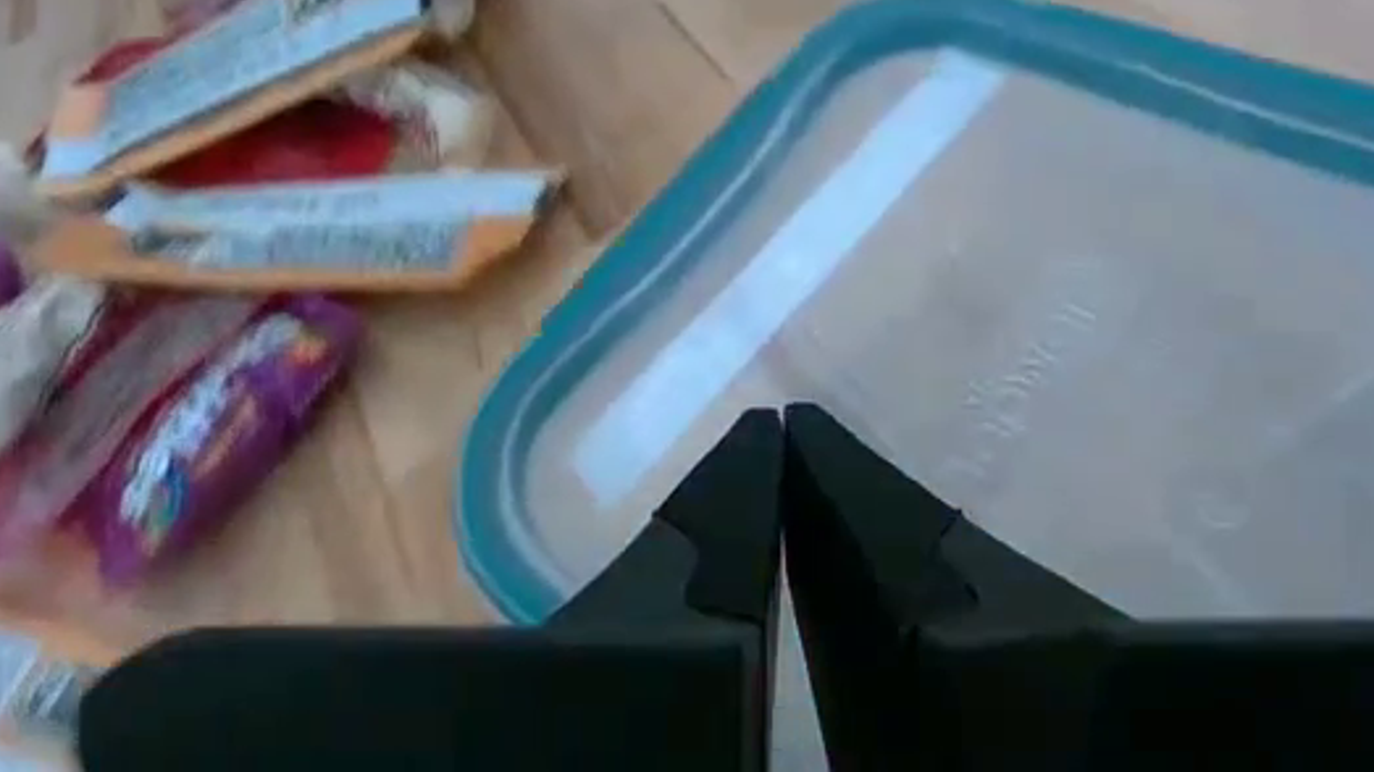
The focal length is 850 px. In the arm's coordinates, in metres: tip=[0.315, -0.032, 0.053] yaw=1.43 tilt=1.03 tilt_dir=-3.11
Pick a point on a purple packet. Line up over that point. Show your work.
Purple packet: at (216, 439)
Spot straight below the gripper: (842, 592)
Error right in the image ≈ -0.139 m
Error up in the image ≈ 0.042 m
Image right, in the arm's axes = (cos(yaw), sin(yaw)) = (cos(1.43), sin(1.43)) = (0.140, 0.990)
Image up, in the arm's axes = (-sin(yaw), cos(yaw)) = (-0.990, 0.140)
Move = error right × image right + error up × image up = -0.139 × (0.140, 0.990) + 0.042 × (-0.990, 0.140) = (-0.061, -0.132) m
Goal = tip + move = (0.315, -0.032) + (-0.061, -0.132) = (0.254, -0.164) m
Distance to move = √((-0.061)² + (-0.132)²) = 0.145 m
Lined up to begin with (within 0.02 m)? 0.145 ≥ 0.02, so no
